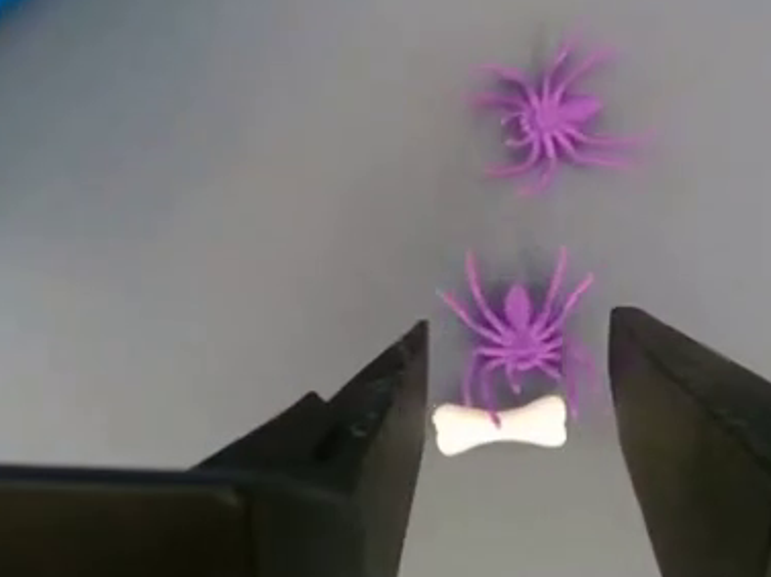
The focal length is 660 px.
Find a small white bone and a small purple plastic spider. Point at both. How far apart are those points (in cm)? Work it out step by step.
Small white bone: pixel (532, 424), depth: about 12.4 cm
Small purple plastic spider: pixel (551, 109), depth: about 12.5 cm
Gap across the image: about 5.9 cm
Depth gap = 12.5 - 12.4 = 0.1 cm
Distance = sqrt(gap across the image^2 + depth gap^2) = sqrt(5.9^2 + 0.1^2) = 5.9 cm
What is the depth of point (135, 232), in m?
0.12
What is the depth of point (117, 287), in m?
0.12
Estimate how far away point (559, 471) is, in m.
0.13
